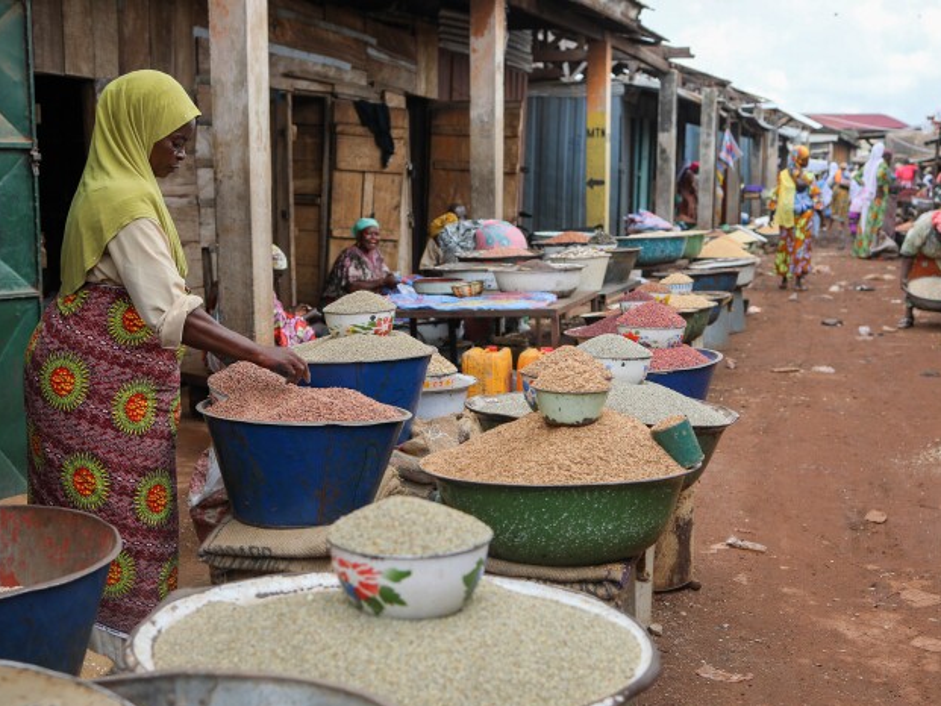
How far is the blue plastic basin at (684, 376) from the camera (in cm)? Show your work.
Edge pixels: (650, 361), (710, 384)
Actual span ≈ 28.4 cm
Span in pixels = √((710 - 650)² + (384 - 361)²) = 64 px
Focal length ≈ 1210 px
Distance = focal length × actual span / span in pixels = 1210 × 28.4 / 64 = 536.9 cm
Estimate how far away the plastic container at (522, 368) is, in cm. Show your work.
Edge pixels: (551, 347), (520, 391)
Actual span ≈ 29.8 cm
Span in pixels = √((551 - 520)² + (391 - 347)²) = 54 px
Distance = focal length × actual span / span in pixels = 1210 × 29.8 / 54 = 667.7 cm
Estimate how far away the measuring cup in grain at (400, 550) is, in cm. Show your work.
Edge pixels: (327, 538), (492, 538)
Actual span ≈ 27.3 cm
Span in pixels = 492 - 327 = 165 px
Distance = focal length × actual span / span in pixels = 1210 × 27.3 / 165 = 200.2 cm
